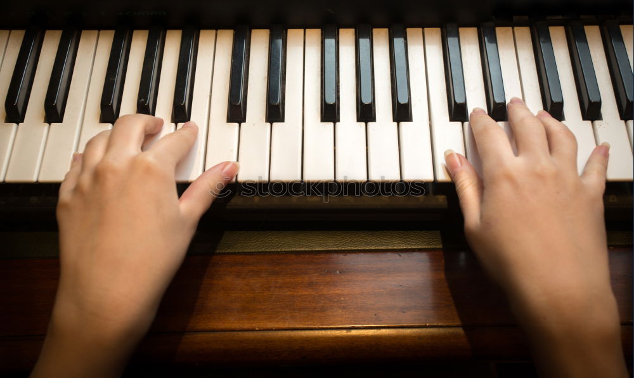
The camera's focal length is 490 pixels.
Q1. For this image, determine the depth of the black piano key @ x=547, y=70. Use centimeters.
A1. About 35.9 centimeters from the camera.

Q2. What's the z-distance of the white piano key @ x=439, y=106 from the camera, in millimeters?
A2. It's roughly 353 millimeters from the lens.

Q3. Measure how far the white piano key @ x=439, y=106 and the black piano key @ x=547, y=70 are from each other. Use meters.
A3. The distance is about 0.085 meters.

